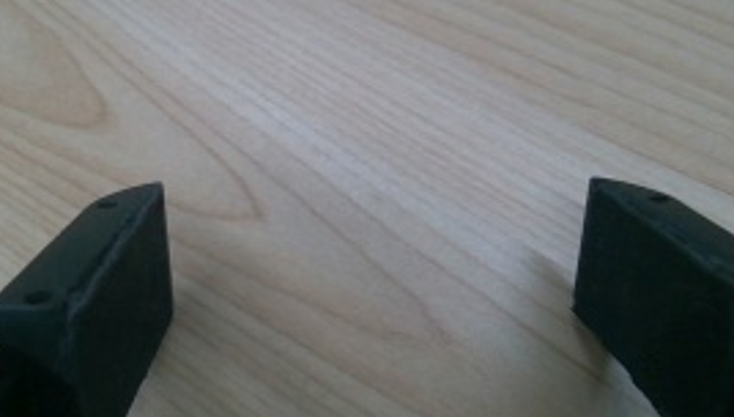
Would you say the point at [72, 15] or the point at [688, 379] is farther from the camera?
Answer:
The point at [72, 15] is farther.
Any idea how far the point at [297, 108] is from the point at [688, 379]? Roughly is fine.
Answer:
It comes to 8 cm.
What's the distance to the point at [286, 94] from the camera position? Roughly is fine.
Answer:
Somewhere near 12 cm.
